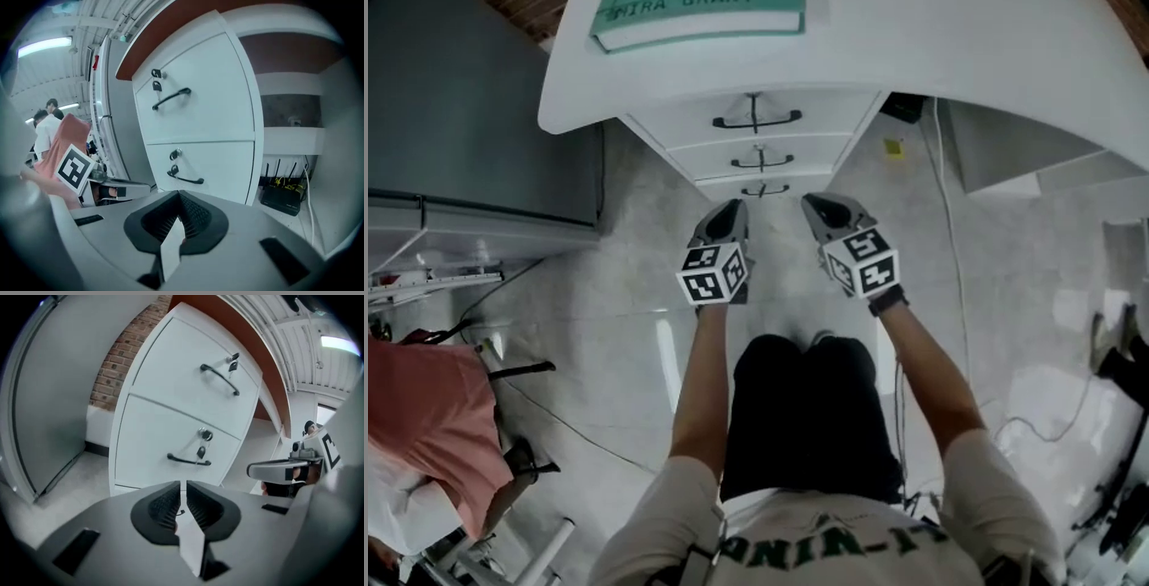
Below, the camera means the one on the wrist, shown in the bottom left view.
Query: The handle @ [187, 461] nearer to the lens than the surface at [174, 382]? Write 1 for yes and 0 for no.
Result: 0
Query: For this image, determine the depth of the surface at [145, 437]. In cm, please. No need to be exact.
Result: 14 centimeters, roughly.
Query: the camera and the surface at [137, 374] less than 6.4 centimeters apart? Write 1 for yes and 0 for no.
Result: 0
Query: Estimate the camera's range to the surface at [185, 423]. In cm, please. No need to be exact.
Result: 16 centimeters, roughly.
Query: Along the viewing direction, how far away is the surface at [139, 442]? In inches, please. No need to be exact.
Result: The depth is 5 inches.
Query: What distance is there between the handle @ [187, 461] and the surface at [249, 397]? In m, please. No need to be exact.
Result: ~0.25 meters
